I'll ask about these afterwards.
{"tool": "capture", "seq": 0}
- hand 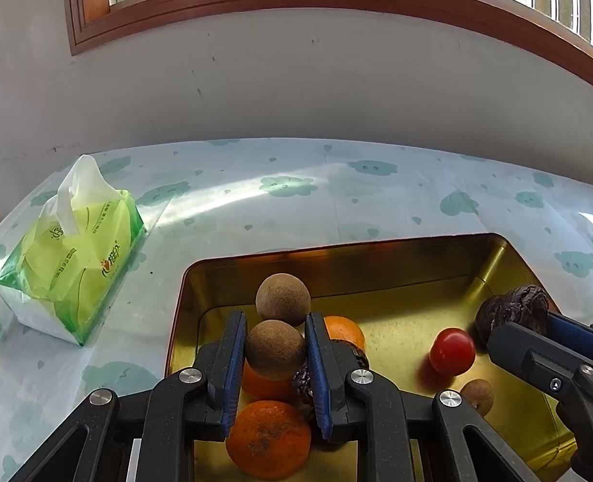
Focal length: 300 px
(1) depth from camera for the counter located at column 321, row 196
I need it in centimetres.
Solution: around 32.2 centimetres
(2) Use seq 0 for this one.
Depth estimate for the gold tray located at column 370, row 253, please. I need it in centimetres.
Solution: around 19.2 centimetres
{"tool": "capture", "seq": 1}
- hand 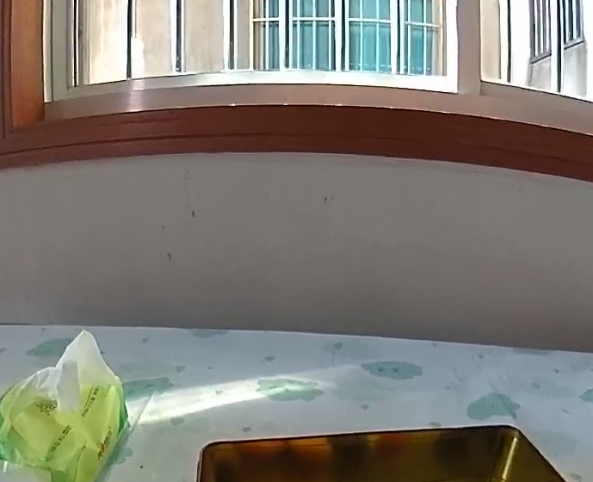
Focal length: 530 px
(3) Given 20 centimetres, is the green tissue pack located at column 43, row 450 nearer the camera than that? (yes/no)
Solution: no
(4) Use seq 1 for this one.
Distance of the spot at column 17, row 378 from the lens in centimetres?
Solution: around 50.8 centimetres
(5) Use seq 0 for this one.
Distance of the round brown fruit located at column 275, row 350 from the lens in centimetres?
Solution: around 10.2 centimetres
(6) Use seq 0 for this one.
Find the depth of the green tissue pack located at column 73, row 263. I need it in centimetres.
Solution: around 17.1 centimetres
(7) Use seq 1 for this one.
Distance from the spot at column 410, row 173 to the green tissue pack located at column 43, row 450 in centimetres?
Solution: around 57.3 centimetres
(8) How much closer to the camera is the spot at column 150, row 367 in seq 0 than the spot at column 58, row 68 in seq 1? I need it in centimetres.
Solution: 70.7 centimetres
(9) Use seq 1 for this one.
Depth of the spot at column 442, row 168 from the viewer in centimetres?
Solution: around 70.8 centimetres
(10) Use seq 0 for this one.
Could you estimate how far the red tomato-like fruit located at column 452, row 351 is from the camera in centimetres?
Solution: around 15.3 centimetres
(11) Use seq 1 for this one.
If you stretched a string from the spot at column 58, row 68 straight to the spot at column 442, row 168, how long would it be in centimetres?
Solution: around 68.3 centimetres
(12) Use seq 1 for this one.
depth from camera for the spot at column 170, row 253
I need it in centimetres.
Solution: around 78.0 centimetres
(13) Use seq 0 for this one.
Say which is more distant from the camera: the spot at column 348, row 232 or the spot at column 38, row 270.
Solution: the spot at column 348, row 232
